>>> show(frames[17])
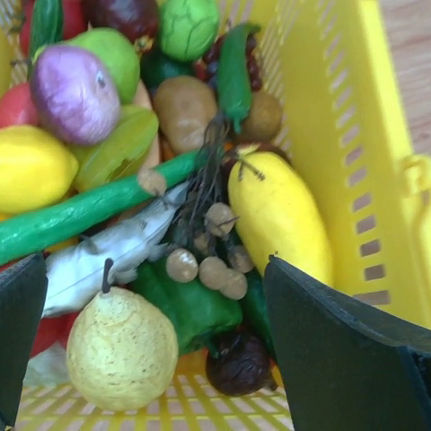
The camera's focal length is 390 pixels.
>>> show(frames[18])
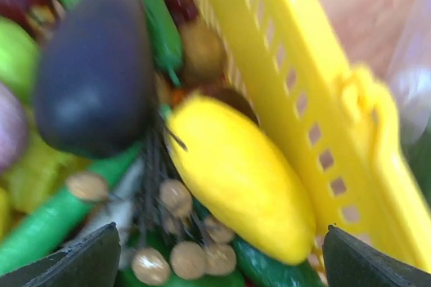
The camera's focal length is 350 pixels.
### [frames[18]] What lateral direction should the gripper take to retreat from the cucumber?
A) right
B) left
B

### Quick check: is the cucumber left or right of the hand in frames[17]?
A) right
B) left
B

